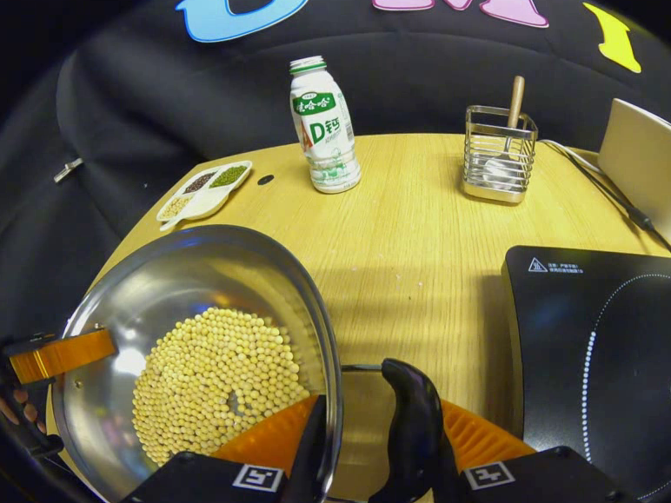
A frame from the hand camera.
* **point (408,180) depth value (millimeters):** 342
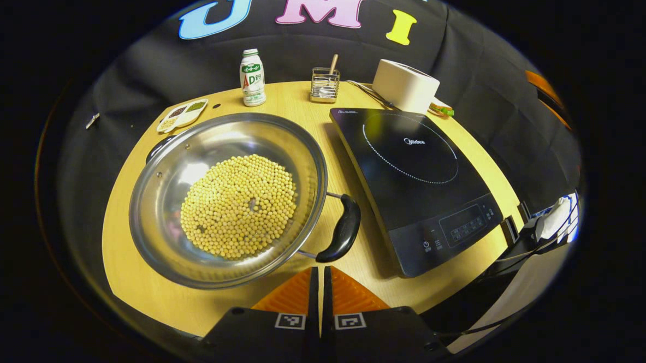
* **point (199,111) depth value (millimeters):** 379
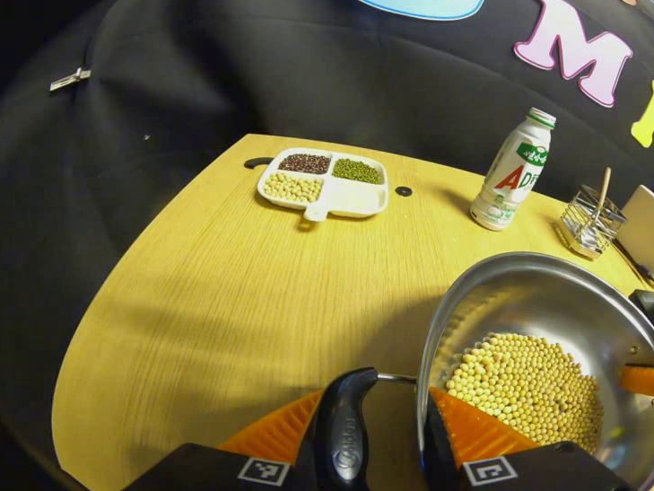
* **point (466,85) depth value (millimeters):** 456
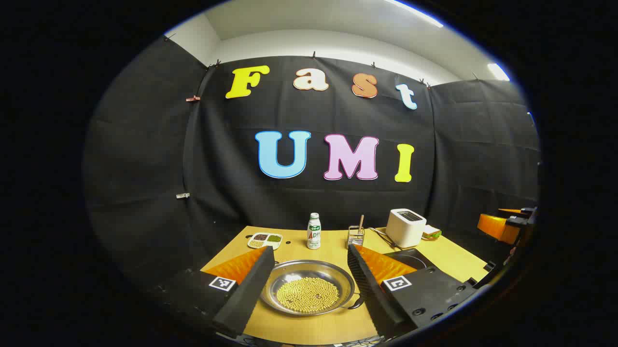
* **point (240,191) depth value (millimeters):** 873
